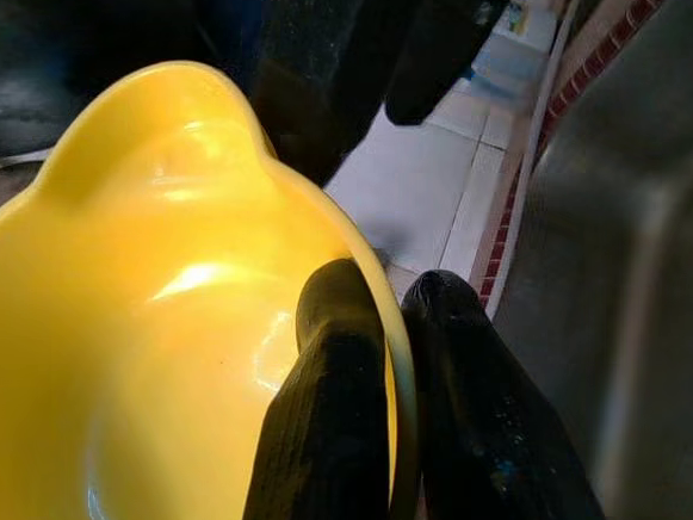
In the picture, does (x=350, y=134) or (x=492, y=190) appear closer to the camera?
(x=350, y=134)

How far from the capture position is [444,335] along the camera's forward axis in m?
0.070

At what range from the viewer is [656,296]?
44.4cm

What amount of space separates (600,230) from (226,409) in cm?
46.2

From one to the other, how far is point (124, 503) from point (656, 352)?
0.447 metres

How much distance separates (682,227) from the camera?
445mm

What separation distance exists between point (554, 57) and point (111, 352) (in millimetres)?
533

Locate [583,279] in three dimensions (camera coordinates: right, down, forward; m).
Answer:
(0.237, 0.020, 0.469)

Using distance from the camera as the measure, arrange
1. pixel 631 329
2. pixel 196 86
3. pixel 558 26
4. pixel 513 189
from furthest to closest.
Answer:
1. pixel 558 26
2. pixel 513 189
3. pixel 631 329
4. pixel 196 86

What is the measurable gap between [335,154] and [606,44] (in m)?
0.396

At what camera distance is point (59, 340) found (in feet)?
0.442

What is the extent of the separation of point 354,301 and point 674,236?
19.19 inches

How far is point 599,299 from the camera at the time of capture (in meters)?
0.463

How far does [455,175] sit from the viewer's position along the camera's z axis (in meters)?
0.621

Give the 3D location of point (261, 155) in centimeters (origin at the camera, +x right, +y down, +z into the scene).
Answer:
(-1.7, -2.1, 9.6)

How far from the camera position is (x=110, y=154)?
0.126 metres

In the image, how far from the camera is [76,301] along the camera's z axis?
135mm

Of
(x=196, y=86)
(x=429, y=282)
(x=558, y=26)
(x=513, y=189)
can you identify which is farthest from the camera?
(x=558, y=26)

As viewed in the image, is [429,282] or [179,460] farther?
[179,460]

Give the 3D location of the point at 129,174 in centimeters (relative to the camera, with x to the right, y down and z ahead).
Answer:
(-5.9, -2.3, 13.1)

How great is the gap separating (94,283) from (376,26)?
4.10 inches

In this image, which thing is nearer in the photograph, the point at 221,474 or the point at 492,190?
the point at 221,474

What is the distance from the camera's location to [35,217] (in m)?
0.122
